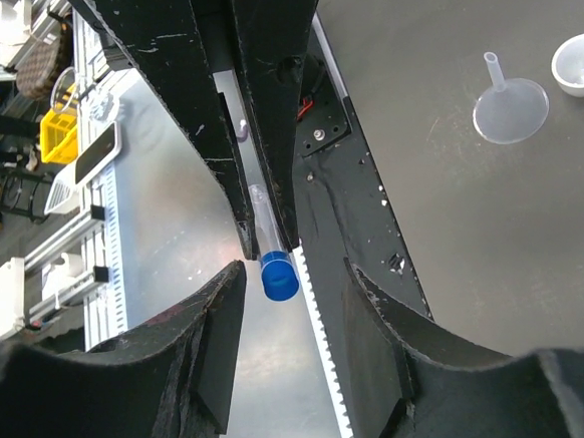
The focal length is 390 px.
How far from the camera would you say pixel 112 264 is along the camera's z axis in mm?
698

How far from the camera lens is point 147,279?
63.3 cm

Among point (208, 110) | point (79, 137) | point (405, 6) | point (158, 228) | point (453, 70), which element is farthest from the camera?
point (79, 137)

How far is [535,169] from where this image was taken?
338 millimetres

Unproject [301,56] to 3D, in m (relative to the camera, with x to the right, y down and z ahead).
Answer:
(0.003, -0.045, 0.108)

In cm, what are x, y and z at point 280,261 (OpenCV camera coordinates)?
(-0.4, 1.6, 14.7)

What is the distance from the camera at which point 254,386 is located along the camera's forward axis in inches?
18.62

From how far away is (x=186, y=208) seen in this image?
608 millimetres

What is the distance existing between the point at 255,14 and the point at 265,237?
0.08 m

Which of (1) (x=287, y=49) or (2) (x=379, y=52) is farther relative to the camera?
(2) (x=379, y=52)

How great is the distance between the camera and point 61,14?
1083 millimetres

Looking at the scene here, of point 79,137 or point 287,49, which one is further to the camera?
point 79,137

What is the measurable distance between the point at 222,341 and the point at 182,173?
567mm

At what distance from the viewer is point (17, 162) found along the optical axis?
10.222ft

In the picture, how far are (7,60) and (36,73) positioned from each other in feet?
0.47

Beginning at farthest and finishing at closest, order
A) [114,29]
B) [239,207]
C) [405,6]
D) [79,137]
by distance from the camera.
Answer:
[79,137]
[405,6]
[239,207]
[114,29]

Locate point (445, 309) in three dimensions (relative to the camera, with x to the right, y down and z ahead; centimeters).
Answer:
(14.3, 8.4, 36.3)

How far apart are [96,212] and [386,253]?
0.56 m

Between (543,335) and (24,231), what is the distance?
133.70 inches

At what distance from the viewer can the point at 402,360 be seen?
6.3 cm

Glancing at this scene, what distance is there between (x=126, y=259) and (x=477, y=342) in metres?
0.56

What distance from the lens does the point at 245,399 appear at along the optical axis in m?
0.48

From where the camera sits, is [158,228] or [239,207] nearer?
[239,207]
